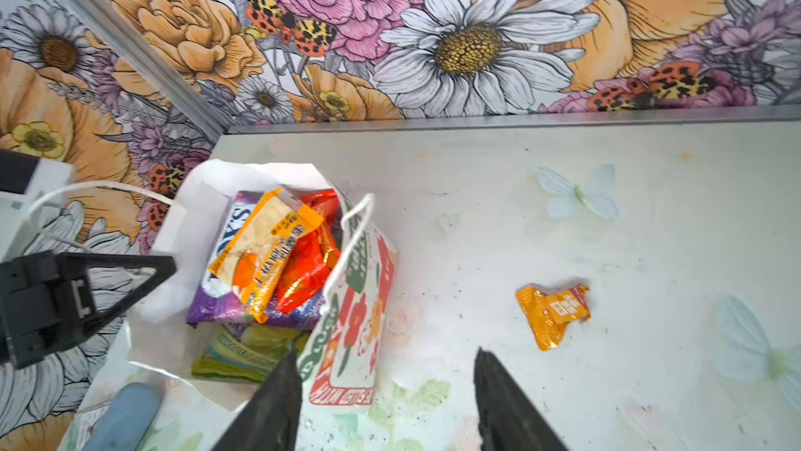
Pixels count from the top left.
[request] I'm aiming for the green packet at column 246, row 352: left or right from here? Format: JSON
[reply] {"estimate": "left"}
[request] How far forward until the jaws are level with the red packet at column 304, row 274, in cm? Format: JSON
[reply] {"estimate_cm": 16.3}
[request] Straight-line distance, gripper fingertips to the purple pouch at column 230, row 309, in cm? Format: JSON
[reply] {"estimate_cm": 25.3}
